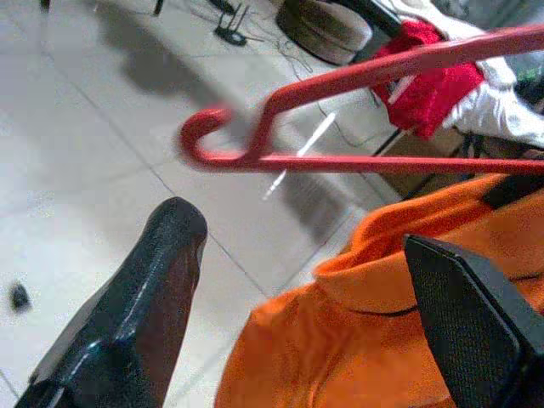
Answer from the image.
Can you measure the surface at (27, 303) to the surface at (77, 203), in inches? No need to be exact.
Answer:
Around 10 inches.
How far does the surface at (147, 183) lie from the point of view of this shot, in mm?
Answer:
Depth: 948 millimeters.
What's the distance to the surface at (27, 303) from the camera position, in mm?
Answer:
Around 641 millimeters.
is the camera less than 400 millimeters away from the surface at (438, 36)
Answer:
no
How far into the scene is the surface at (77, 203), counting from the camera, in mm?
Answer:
Somewhere near 812 millimeters.
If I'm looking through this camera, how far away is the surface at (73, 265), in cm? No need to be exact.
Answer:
I'd say 73 centimeters.
